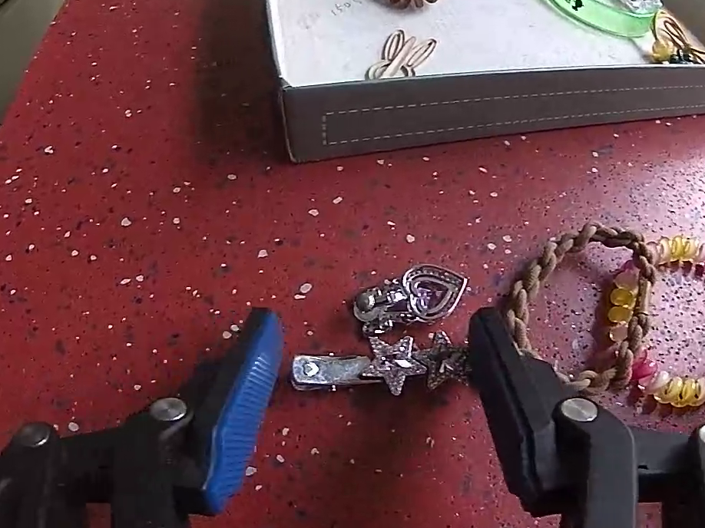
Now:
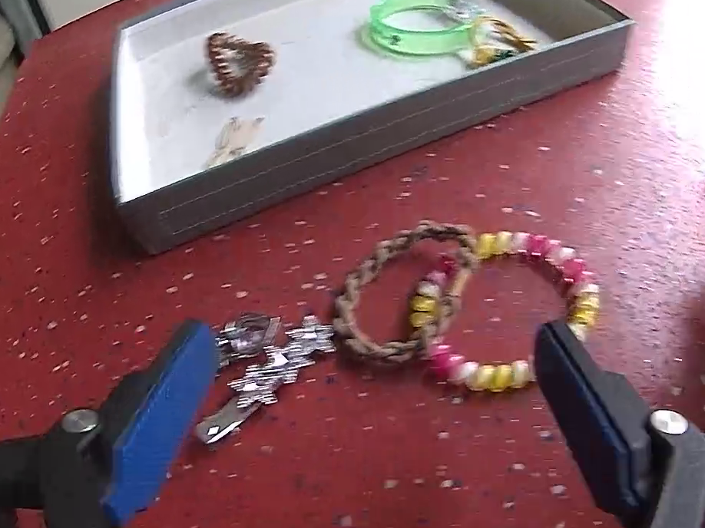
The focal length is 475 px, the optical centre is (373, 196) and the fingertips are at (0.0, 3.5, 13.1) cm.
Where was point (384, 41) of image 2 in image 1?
[564, 3]
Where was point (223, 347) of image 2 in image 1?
[394, 304]
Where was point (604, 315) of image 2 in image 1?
out of view
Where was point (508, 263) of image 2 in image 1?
[692, 274]
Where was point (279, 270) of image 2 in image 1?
[460, 220]
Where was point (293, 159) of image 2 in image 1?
[480, 97]
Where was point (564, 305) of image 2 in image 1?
out of view
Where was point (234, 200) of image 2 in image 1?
[410, 123]
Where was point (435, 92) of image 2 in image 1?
[621, 73]
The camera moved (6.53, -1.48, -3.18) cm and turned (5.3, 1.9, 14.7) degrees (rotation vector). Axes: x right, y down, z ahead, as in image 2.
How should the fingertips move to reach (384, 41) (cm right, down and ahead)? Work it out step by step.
Same point in image 1: (564, 3)
Lens distortion: too large to triangulate
Estimated depth ≈ 28.4 cm
Right of the camera ≈ 0.7 cm
Down from the camera ≈ -9.6 cm
Offset = (right, down, depth) - fingertips = (0.7, -9.6, 28.4) - (0.0, 3.5, 13.1) = (0.7, -13.1, 15.3) cm
Would the fingertips close on that exact spot? no
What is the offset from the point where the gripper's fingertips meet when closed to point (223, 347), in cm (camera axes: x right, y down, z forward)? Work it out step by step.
Same point in image 1: (394, 304)
Lens distortion: noticeable, but triangulation still works here
With the camera's turn undone = (394, 304) rotated by (-5.3, -1.9, -14.7) degrees = (412, 343)
Parallax in x = 412 - 223 = 189 px
Pixels from centre = 412 - 373 = 39 px
Depth = (focal length · move right - pixels from centre · move ahead) / parallax = (475 · 6.53 - 39 · (-3.18)) / 189 = (3101.75 - (-124.02)) / 189 = 3225.77 / 189 = 17.1 cm
Right of the camera ≈ -5.8 cm
Down from the camera ≈ 5.8 cm
Offset = (right, down, depth) - fingertips = (-5.8, 5.8, 17.1) - (0.0, 3.5, 13.1) = (-5.8, 2.3, 4.0) cm
Would the fingertips close on that exact spot? no
